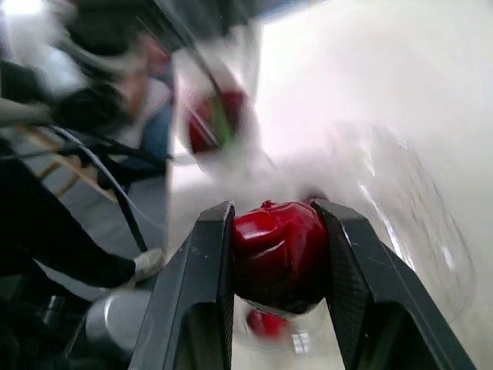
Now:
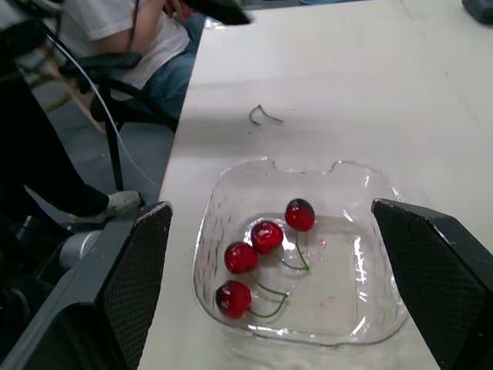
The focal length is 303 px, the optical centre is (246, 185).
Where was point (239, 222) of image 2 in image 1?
hidden
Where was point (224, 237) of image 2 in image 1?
hidden
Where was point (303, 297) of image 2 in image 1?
hidden
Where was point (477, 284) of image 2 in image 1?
on the gripper
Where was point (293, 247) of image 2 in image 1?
hidden
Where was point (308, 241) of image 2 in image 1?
hidden
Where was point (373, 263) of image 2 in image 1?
[410, 233]
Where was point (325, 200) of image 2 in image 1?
[336, 184]
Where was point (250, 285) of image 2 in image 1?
hidden
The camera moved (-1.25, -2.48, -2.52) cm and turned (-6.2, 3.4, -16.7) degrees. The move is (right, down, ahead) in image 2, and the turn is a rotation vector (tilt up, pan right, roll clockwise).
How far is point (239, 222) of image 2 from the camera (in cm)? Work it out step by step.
In image 1: hidden, so can't triangulate
Depth ≈ 32.3 cm
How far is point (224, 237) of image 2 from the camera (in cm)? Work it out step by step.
In image 1: hidden, so can't triangulate
Depth ≈ 31.5 cm
